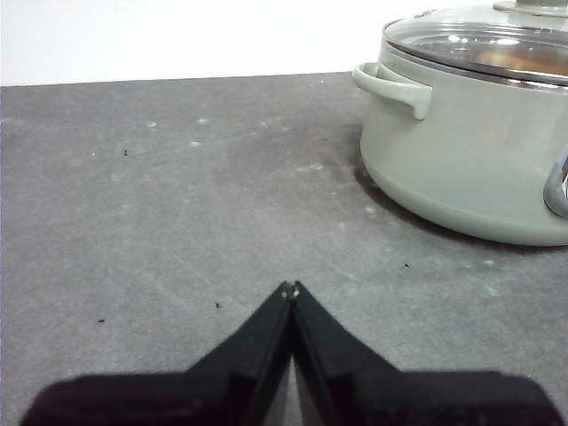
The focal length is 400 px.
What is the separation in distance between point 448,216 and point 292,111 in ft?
1.068

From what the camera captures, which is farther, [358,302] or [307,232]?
[307,232]

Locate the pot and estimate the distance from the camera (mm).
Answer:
(461, 151), 294 mm

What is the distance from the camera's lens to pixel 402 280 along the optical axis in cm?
30.0

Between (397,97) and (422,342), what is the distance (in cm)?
17.1

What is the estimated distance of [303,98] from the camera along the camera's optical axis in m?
0.630

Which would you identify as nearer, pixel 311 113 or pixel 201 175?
pixel 201 175

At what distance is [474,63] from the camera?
0.884 feet

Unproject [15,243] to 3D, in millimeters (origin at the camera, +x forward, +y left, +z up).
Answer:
(319, 217, -24)

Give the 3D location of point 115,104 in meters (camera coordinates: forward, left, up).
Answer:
(0.578, 0.250, 0.156)

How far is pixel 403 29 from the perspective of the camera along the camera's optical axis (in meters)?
0.379

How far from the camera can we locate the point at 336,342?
0.090m

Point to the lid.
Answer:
(484,45)

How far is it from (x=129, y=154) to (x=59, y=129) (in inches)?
4.85

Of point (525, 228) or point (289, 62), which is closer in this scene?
point (525, 228)

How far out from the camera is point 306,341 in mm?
92

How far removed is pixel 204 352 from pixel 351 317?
0.318 feet

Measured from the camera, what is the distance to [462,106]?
0.923 ft

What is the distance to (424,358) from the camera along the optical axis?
24.6cm

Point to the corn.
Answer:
(519,59)
